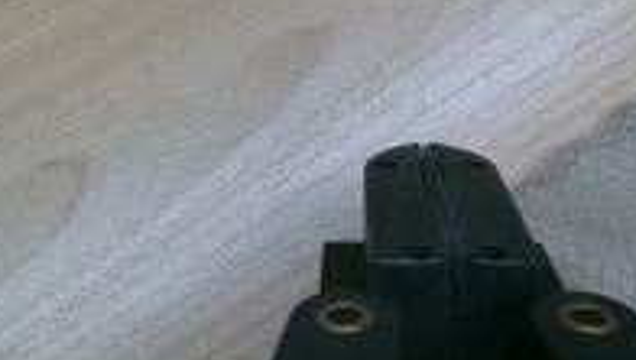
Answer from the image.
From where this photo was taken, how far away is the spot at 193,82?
0.131 m
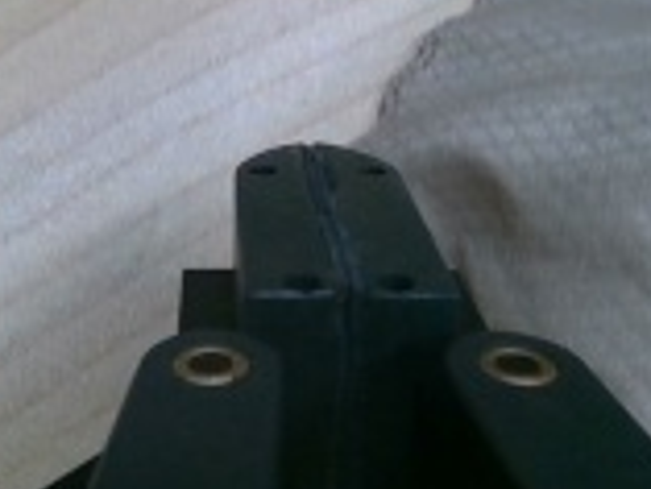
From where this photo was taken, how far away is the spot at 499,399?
0.070 m
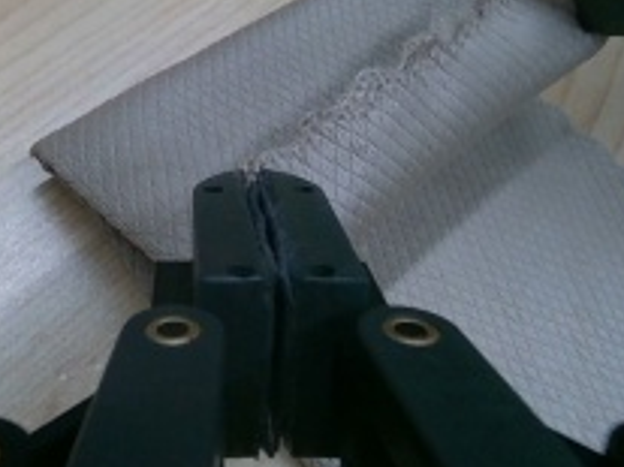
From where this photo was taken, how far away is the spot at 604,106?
0.206 m
